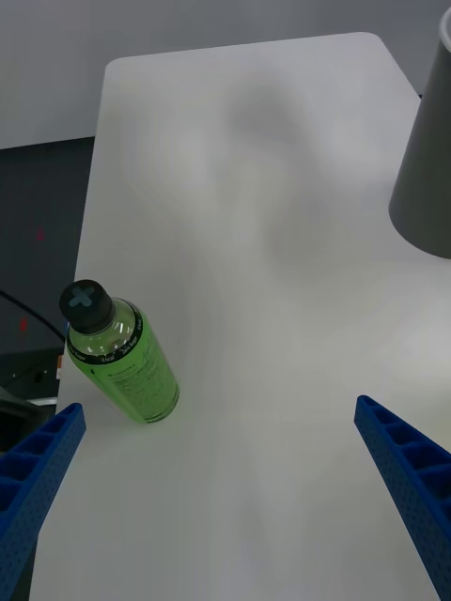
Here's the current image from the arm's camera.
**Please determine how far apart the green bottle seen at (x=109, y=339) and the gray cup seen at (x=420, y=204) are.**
roughly 40.4 centimeters

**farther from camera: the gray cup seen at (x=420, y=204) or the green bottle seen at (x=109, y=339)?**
the gray cup

